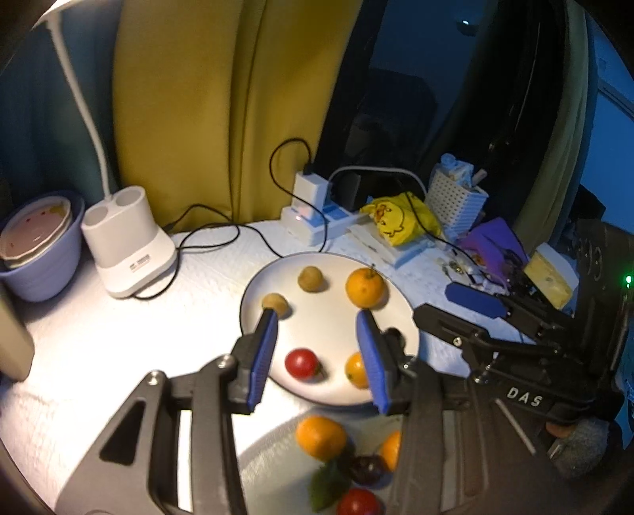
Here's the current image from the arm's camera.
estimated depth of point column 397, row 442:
5.2 inches.
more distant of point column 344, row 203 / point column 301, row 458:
Point column 344, row 203.
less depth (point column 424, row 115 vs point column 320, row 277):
Point column 320, row 277.
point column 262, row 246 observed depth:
12.7 inches.
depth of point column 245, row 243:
12.5 inches.
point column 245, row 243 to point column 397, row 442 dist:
11.2 inches.
